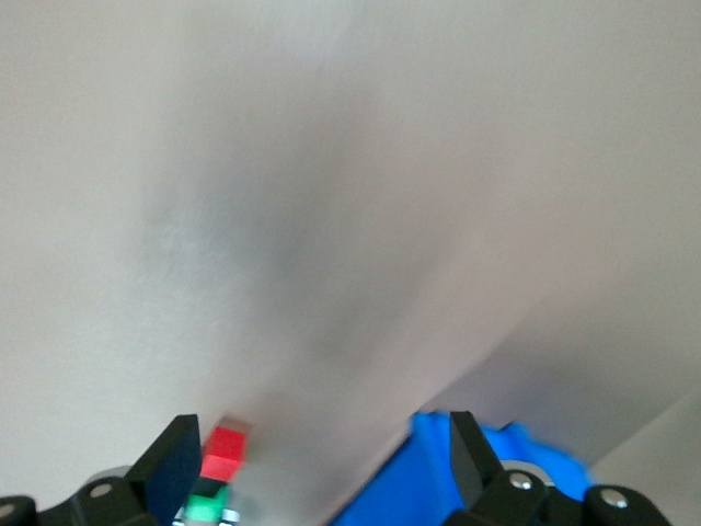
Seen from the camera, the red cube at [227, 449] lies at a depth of 0.450 meters.
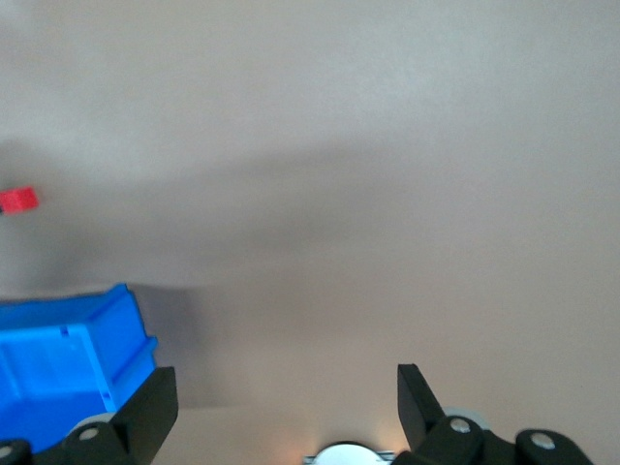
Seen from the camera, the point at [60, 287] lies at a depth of 0.708 meters.
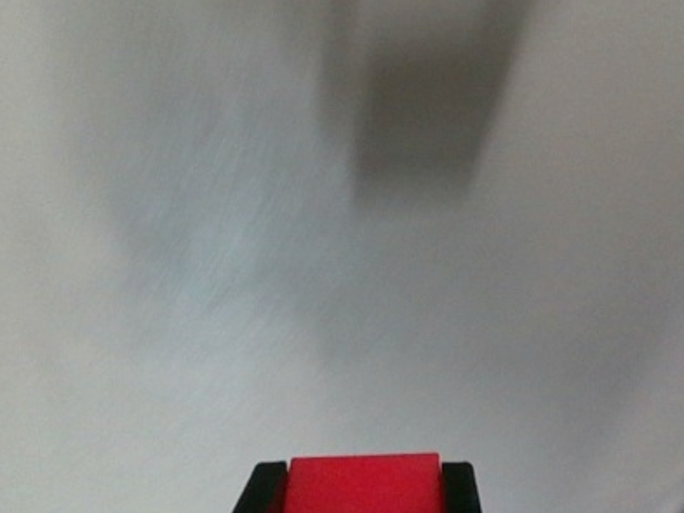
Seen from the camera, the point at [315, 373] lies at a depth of 0.266 meters.
